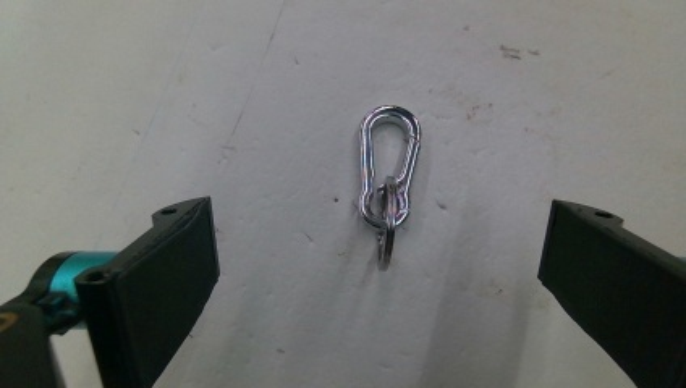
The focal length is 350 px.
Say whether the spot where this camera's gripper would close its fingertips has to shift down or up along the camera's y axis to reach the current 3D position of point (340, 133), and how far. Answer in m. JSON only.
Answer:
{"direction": "up", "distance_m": 0.030}

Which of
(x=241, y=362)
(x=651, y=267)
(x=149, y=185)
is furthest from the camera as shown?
(x=149, y=185)

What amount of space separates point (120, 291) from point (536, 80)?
0.511 feet

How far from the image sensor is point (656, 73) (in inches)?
5.51

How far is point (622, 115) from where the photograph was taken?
0.135 meters

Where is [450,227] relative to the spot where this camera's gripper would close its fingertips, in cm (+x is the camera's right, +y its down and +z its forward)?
(2.8, 0.6, 1.2)

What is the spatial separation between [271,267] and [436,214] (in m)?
0.062

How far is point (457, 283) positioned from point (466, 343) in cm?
1.9

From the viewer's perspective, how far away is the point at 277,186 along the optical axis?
0.131 meters

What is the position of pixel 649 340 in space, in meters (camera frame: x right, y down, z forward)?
(0.056, 0.027, 0.063)

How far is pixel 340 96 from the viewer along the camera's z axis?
14.2 centimetres

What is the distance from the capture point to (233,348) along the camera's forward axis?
0.377 feet

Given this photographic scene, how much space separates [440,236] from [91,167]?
136 millimetres

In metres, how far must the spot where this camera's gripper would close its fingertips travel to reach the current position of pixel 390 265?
0.021

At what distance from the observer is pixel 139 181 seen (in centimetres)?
13.4

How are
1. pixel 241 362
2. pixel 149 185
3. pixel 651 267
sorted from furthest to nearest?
pixel 149 185
pixel 241 362
pixel 651 267

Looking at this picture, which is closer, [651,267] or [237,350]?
[651,267]

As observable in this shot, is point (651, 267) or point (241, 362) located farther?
point (241, 362)

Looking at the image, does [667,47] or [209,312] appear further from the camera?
[667,47]

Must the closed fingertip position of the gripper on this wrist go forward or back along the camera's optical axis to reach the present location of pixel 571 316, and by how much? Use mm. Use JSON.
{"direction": "back", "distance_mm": 29}

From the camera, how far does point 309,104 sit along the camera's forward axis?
0.465ft

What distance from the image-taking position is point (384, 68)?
146 millimetres

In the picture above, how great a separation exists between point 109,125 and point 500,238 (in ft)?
0.520

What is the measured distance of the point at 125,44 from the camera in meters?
0.155

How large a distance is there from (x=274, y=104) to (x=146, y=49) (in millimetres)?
66

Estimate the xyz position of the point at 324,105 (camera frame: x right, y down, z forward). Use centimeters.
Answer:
(-0.7, -3.5, 14.1)

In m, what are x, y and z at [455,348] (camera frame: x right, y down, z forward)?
(0.037, 0.050, 0.112)
